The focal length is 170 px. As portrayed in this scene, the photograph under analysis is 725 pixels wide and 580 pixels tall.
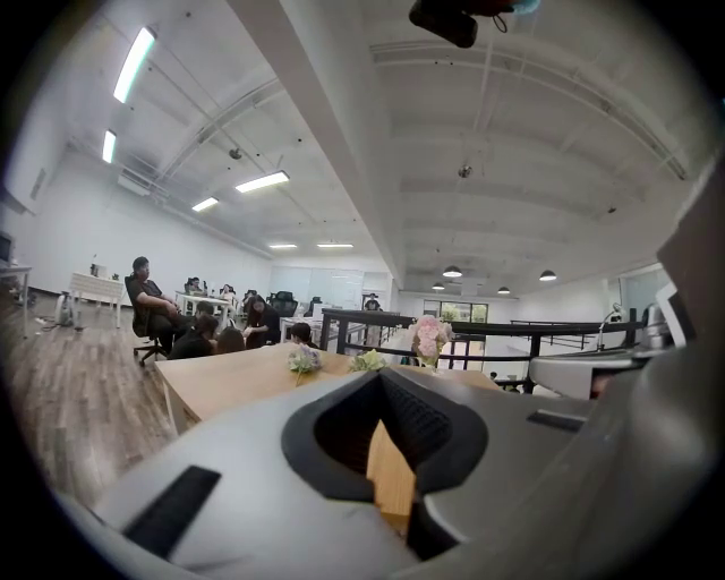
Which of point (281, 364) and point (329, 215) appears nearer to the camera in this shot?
point (281, 364)

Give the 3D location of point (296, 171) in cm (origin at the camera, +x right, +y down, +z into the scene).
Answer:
(-151.8, -234.1, 291.0)

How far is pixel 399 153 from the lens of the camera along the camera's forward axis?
2.391 metres

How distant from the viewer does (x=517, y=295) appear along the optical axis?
18.347ft

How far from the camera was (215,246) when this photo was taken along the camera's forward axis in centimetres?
432.3

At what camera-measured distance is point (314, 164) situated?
272.3 centimetres

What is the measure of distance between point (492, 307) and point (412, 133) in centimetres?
627.2

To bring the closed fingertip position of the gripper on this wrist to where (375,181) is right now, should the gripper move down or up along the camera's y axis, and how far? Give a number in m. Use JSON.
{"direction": "up", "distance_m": 1.169}

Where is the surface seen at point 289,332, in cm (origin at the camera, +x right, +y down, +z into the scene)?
(-109.7, 61.1, 212.2)

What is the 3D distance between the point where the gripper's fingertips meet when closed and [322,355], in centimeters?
89.8

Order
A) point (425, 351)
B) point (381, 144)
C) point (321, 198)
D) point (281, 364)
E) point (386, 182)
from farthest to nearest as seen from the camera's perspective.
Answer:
point (321, 198)
point (386, 182)
point (381, 144)
point (281, 364)
point (425, 351)

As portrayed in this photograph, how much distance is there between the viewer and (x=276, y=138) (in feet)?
6.762

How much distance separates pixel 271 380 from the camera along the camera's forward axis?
1.619 ft

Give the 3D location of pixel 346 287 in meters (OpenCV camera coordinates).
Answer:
(-0.805, 0.004, 5.424)

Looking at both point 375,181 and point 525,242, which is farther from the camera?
point 525,242

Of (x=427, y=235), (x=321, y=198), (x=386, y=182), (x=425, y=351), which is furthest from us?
(x=427, y=235)

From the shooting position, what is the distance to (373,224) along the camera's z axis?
7.131 ft

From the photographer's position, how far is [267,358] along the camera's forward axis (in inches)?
26.57

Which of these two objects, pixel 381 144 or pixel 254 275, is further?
pixel 254 275

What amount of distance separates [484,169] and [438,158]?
85.5 cm

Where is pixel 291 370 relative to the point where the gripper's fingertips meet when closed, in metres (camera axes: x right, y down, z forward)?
(-0.325, 0.282, 0.495)

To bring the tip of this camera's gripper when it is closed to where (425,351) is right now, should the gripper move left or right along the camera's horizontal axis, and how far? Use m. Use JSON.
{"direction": "right", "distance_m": 0.124}

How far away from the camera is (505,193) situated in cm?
267.0

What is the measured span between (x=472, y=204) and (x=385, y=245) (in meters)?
2.387

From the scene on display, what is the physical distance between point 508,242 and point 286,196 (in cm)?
647.9

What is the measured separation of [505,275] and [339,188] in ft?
22.264

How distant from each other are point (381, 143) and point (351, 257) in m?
4.133
